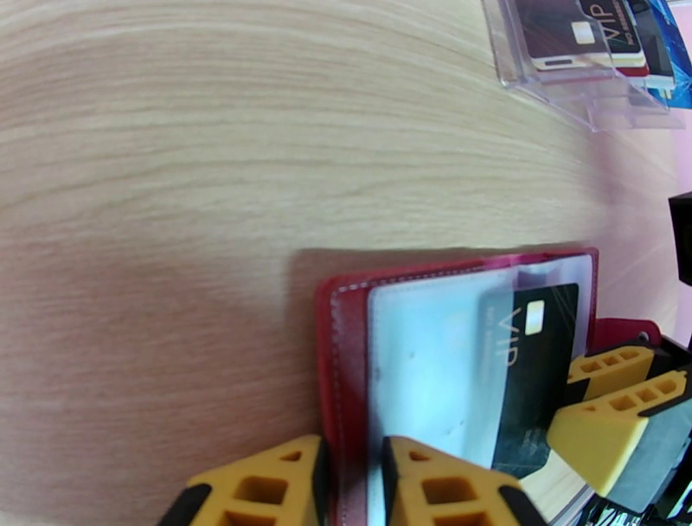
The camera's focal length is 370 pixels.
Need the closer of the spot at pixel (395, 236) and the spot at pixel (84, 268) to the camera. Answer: The spot at pixel (84, 268).
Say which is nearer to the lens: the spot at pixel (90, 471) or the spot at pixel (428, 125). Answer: The spot at pixel (90, 471).
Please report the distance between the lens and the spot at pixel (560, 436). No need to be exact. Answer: 108 mm.
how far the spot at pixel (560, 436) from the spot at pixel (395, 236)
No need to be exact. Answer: 99 mm.
